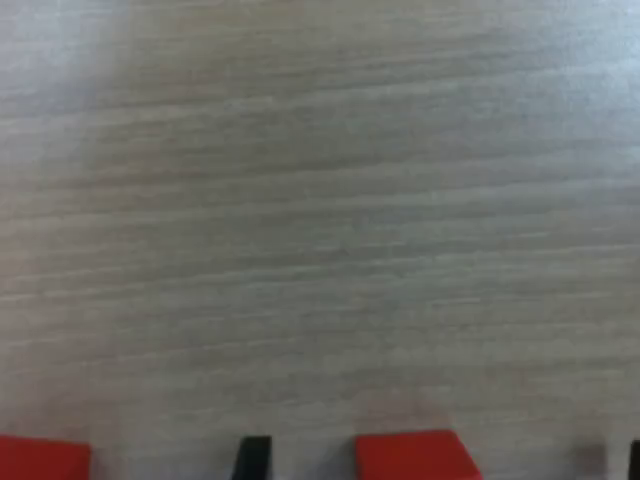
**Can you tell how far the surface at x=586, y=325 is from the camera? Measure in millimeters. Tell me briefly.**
In camera coordinates, the surface at x=586, y=325 has a depth of 155mm.

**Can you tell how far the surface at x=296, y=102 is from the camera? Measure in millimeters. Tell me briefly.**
In camera coordinates, the surface at x=296, y=102 has a depth of 147mm.

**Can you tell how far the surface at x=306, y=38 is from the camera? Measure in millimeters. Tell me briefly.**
In camera coordinates, the surface at x=306, y=38 has a depth of 146mm.

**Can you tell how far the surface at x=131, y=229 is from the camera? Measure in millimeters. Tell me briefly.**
In camera coordinates, the surface at x=131, y=229 has a depth of 149mm.

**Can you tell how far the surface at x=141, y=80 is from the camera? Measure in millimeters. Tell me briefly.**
In camera coordinates, the surface at x=141, y=80 has a depth of 146mm.

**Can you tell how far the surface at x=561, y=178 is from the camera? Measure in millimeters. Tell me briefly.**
In camera coordinates, the surface at x=561, y=178 has a depth of 151mm.

